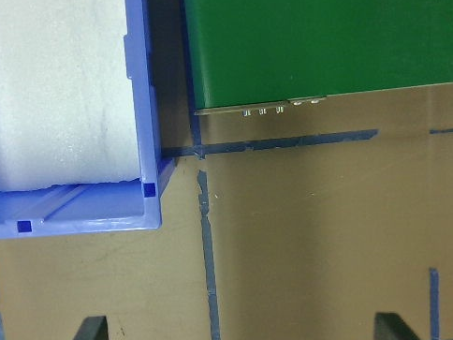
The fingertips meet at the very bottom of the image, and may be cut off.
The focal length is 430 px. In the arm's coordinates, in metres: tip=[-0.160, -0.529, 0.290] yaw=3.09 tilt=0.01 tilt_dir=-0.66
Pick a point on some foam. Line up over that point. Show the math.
Foam: at (44, 3)
Spot straight below the gripper: (220, 194)
Gap right in the image ≈ -0.158 m
Gap up in the image ≈ 0.187 m
Image right, in the arm's axes = (cos(yaw), sin(yaw)) = (cos(3.09), sin(3.09)) = (-0.999, 0.052)
Image up, in the arm's axes = (-sin(yaw), cos(yaw)) = (-0.052, -0.999)
Move = gap right × image right + gap up × image up = -0.158 × (-0.999, 0.052) + 0.187 × (-0.052, -0.999) = (0.148, -0.195) m
Target = tip + move = (-0.160, -0.529) + (0.148, -0.195) = (-0.012, -0.724) m
Distance to move = √(0.148² + (-0.195)²) = 0.245 m
Already lined up (within 0.02 m)? 0.245 ≥ 0.02, so no
